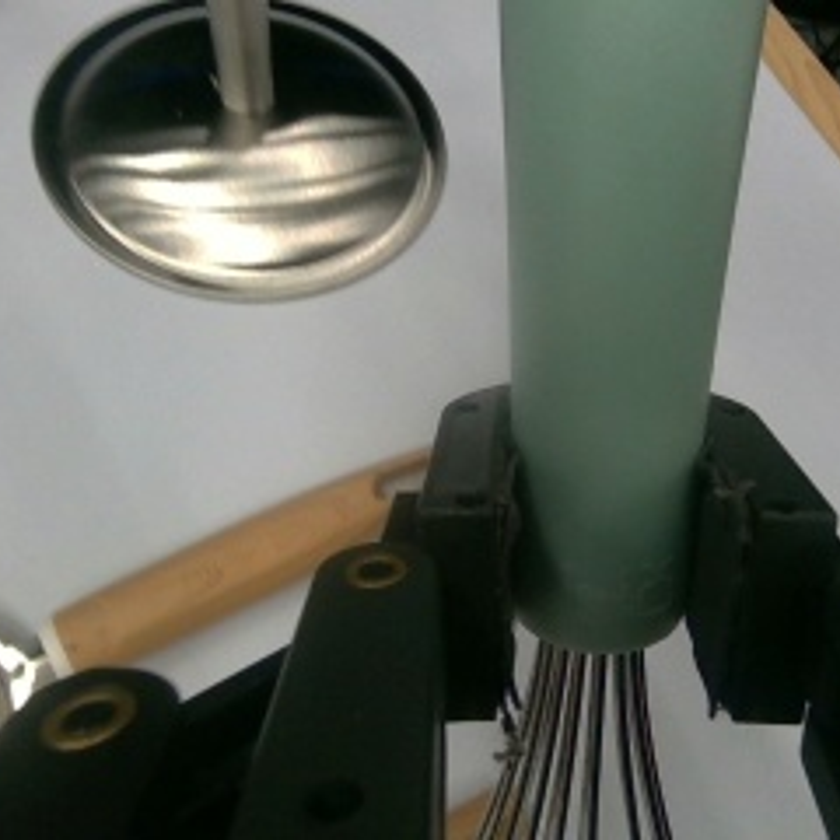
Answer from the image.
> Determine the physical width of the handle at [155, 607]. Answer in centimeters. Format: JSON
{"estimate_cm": 2.1}
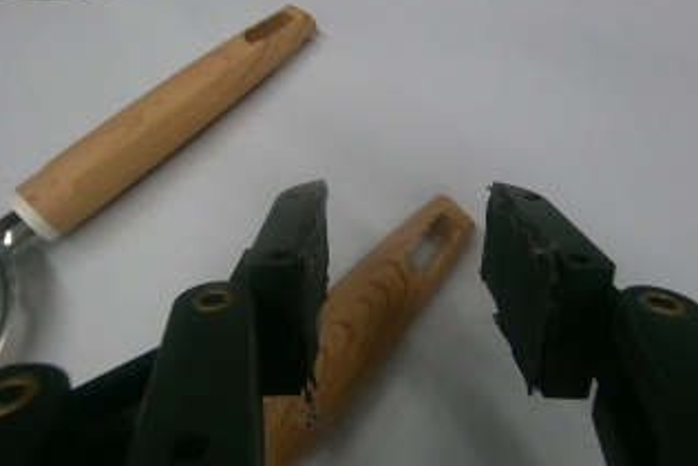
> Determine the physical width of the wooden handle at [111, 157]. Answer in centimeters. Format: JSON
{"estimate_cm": 2.0}
